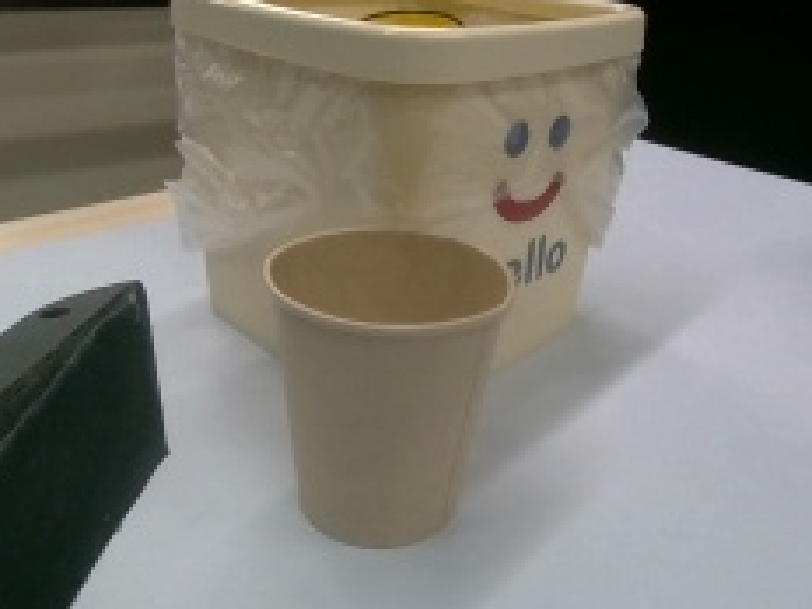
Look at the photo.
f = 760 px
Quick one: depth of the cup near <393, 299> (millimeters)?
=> about 258 mm
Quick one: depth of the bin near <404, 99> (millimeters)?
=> about 236 mm
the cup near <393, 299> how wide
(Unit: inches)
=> about 2.2 in
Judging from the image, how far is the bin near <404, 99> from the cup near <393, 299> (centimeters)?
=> about 6.7 cm
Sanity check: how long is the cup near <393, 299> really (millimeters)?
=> about 96 mm
